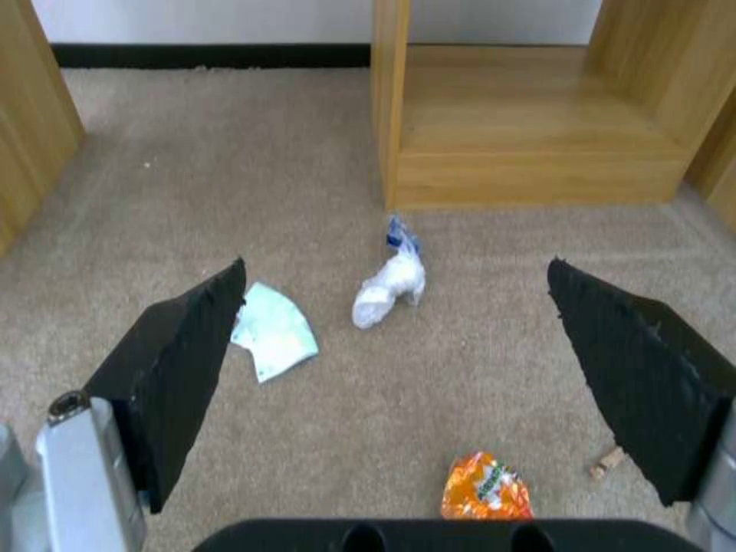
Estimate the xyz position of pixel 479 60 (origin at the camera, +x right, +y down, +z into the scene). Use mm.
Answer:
(260, -376, 859)

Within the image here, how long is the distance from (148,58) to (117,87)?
0.11 metres

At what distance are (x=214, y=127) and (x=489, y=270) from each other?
643 mm

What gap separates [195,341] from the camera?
9.0cm

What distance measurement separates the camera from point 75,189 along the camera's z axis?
0.70 meters

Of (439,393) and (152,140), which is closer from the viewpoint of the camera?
(439,393)

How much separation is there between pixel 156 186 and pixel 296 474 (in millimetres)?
528

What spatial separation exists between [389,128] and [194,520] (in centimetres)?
48.9

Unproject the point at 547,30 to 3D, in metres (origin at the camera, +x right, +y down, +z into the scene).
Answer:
(0.499, -0.512, 1.019)

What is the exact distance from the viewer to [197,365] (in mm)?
91

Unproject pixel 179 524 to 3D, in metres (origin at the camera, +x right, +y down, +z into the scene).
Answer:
(-0.199, 0.197, 0.391)

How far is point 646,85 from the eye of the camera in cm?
73.5

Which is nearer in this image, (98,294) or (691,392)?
(691,392)

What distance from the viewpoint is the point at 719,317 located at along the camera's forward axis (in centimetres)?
55.4

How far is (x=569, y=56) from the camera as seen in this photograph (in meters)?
0.89

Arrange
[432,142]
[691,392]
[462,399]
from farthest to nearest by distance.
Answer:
[432,142] → [462,399] → [691,392]

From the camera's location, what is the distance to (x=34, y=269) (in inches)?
23.00

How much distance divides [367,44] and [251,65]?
0.32 meters

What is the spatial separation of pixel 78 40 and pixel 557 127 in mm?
1169

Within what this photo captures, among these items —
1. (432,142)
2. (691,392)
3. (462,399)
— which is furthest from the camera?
(432,142)

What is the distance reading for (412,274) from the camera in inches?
20.97

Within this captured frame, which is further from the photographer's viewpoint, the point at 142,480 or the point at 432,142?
the point at 432,142

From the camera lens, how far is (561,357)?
1.682 ft
